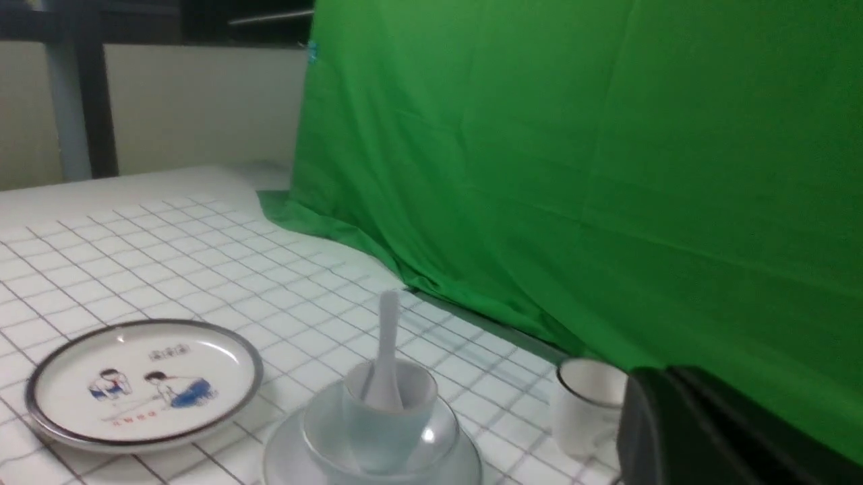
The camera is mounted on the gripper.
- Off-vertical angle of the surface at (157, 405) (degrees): 89
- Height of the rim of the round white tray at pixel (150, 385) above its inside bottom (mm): 17
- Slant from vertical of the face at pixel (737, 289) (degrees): 0
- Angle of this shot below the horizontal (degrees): 22
